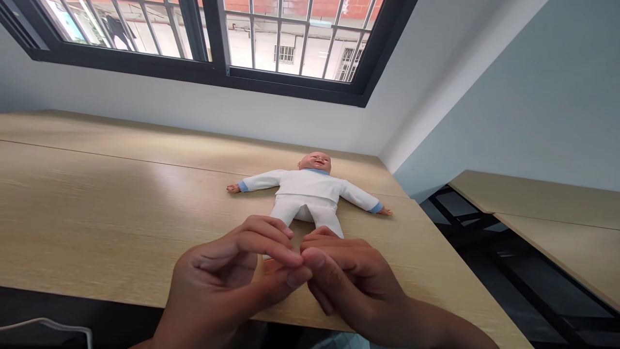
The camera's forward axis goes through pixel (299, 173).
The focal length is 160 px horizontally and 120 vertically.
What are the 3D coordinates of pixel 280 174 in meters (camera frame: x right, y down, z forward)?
(-0.059, 0.004, 0.491)

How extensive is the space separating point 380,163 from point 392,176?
128 mm

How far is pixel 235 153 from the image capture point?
26.57 inches

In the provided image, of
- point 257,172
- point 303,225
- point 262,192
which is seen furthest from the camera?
point 257,172

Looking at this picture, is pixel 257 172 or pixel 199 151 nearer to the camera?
pixel 257 172

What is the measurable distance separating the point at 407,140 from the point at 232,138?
81.0cm

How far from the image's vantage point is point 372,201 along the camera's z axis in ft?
1.49

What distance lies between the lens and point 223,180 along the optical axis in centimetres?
50.9

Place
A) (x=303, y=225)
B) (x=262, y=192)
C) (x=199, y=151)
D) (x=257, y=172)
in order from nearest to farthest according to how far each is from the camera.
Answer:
(x=303, y=225)
(x=262, y=192)
(x=257, y=172)
(x=199, y=151)

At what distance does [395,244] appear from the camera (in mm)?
377

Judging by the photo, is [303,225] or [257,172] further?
[257,172]

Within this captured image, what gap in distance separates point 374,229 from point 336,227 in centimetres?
14.2

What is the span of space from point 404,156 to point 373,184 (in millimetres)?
220

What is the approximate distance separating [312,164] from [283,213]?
0.749 feet

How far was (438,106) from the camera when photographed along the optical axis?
21.24 inches

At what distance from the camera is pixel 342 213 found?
1.474 ft

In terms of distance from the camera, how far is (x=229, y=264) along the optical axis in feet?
0.41

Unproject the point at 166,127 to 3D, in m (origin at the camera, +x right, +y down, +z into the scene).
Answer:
(-0.693, -0.319, 0.827)

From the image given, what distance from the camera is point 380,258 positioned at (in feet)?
0.36

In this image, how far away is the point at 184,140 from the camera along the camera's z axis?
0.72 meters

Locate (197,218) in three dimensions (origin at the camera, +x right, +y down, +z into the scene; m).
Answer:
(-0.247, 0.147, 0.386)

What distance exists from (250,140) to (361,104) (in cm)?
55.6
